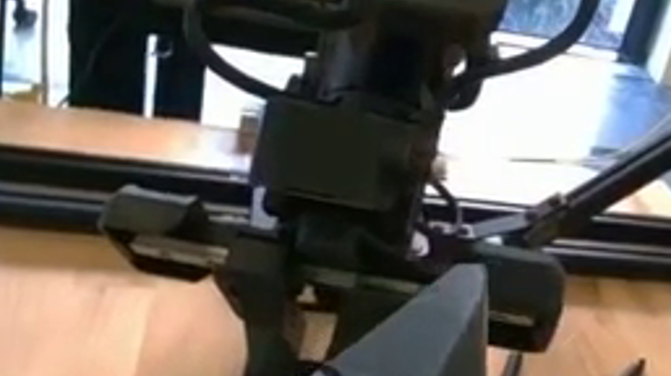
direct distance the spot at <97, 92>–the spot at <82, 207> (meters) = 0.31
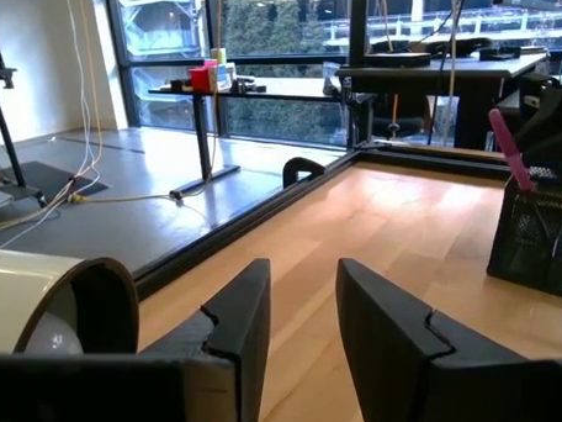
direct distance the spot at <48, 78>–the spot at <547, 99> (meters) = 5.04
